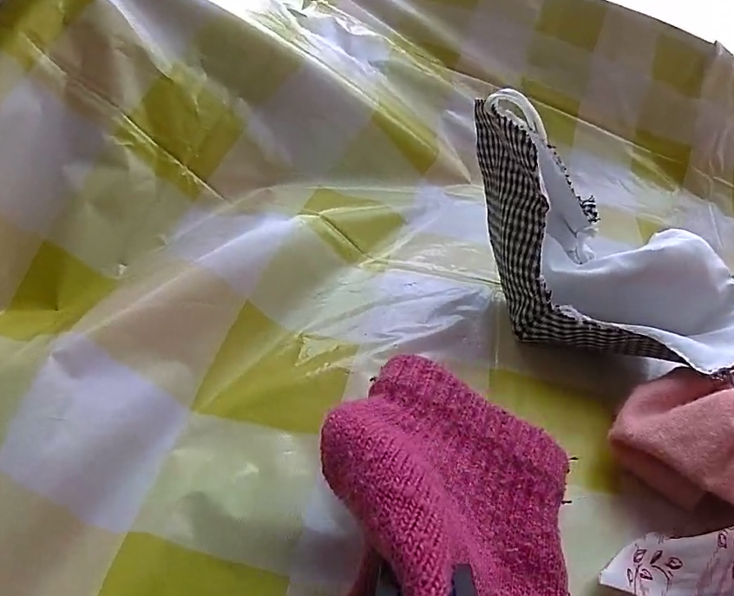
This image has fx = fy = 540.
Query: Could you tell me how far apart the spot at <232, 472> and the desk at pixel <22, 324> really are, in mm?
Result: About 110mm, straight-line.
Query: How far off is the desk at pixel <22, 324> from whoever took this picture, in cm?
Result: The desk at pixel <22, 324> sits about 18.8cm away.
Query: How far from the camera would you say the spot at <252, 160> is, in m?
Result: Approximately 0.285m.
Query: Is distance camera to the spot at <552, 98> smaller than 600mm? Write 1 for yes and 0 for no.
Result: 1
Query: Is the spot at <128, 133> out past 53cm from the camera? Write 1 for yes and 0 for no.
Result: 0
